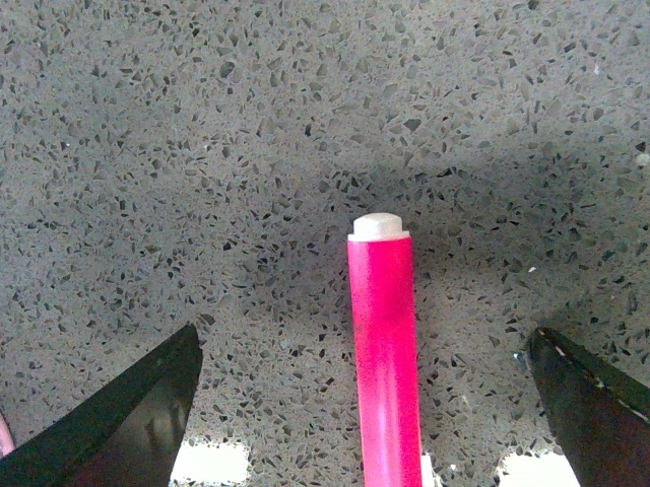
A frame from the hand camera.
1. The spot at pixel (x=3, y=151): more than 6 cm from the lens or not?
yes
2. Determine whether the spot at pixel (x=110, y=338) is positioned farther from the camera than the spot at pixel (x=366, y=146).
yes
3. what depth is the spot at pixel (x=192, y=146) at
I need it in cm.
around 11.2 cm
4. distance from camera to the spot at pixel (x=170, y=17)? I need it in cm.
around 11.0 cm
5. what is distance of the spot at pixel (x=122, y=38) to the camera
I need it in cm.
around 11.3 cm
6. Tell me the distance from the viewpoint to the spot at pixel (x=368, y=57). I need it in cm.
around 10.1 cm
